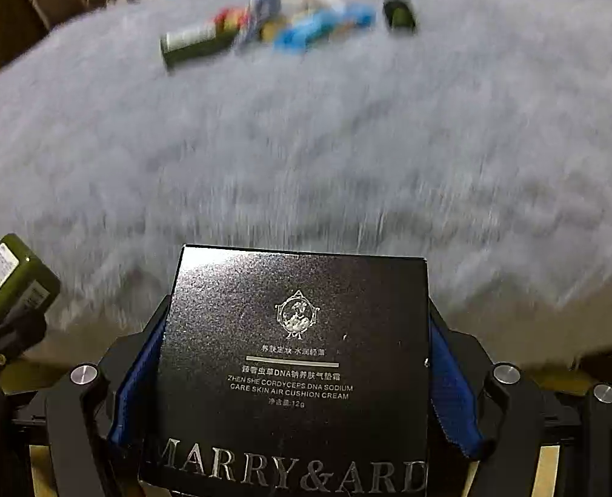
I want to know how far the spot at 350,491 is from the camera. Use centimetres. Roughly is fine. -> Looks like 7 cm.
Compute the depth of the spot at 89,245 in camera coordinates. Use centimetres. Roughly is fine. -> Roughly 20 cm from the viewpoint.
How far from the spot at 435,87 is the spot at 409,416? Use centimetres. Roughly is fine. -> About 20 cm.
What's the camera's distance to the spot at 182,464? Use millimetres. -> The depth is 72 mm.
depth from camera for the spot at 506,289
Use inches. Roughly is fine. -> The camera is 7 in from the spot at 506,289.
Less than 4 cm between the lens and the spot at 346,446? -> No
